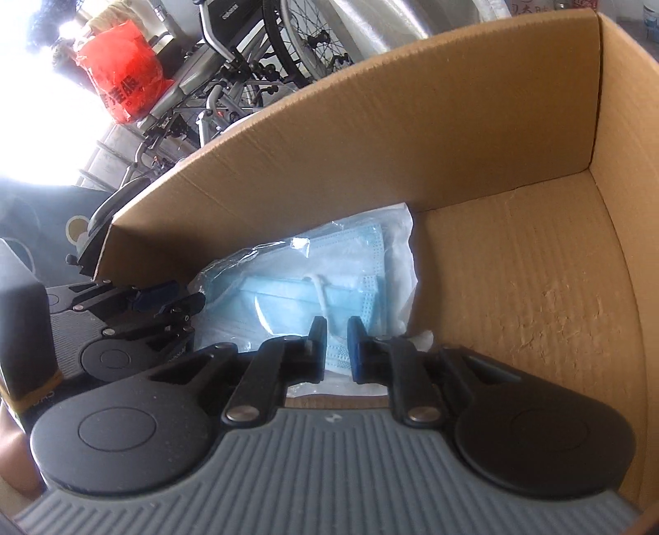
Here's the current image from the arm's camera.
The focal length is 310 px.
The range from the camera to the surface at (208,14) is 55.9 centimeters.
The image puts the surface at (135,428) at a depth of 4.8 centimeters.
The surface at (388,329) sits 16.2 centimeters from the camera.
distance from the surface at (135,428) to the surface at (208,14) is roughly 89.9 centimeters
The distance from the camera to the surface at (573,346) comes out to 11.7 centimeters.
